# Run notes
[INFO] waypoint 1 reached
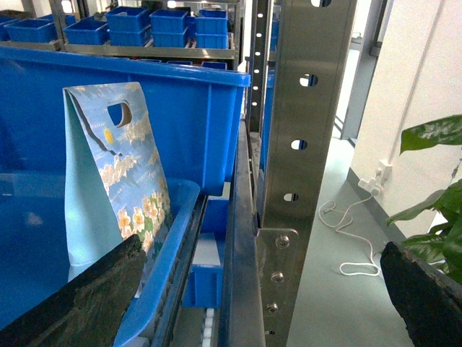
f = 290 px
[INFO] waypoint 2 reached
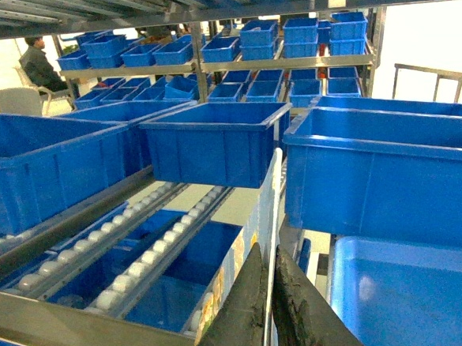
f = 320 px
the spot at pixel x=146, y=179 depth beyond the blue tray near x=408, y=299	47 centimetres.
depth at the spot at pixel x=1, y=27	133 centimetres.
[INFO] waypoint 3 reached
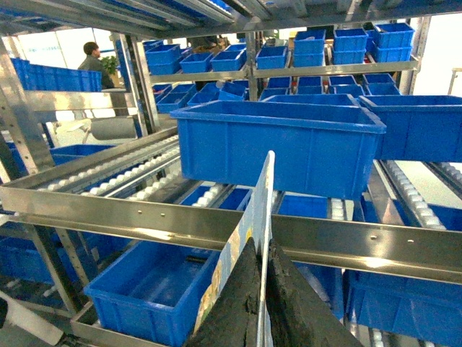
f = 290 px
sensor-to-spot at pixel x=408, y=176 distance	83 centimetres.
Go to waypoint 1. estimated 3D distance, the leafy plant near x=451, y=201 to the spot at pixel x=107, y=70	93 centimetres.
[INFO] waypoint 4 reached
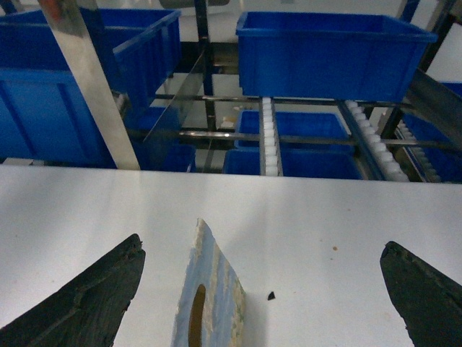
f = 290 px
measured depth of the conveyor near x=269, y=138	61 centimetres.
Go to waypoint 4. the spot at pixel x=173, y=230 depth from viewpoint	37 centimetres.
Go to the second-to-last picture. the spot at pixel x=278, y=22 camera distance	114 centimetres.
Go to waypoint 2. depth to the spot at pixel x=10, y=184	58 centimetres.
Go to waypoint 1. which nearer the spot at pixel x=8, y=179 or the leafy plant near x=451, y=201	The spot at pixel x=8, y=179.
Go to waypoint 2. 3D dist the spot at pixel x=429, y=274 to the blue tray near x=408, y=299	7 centimetres.
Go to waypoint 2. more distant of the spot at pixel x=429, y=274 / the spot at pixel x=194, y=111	The spot at pixel x=194, y=111.
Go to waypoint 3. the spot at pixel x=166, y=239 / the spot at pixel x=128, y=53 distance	95 centimetres.
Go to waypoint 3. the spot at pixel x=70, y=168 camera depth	96 centimetres.
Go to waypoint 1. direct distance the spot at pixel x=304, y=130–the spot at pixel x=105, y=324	18 centimetres.
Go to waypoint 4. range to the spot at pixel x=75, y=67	31 centimetres.
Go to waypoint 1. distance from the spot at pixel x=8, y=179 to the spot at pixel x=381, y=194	160 centimetres.
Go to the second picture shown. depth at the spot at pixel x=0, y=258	54 centimetres.
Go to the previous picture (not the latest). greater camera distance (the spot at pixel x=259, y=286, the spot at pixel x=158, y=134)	The spot at pixel x=158, y=134.
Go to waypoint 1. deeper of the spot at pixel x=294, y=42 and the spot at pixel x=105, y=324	The spot at pixel x=294, y=42.
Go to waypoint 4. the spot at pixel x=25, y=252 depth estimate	35 centimetres.
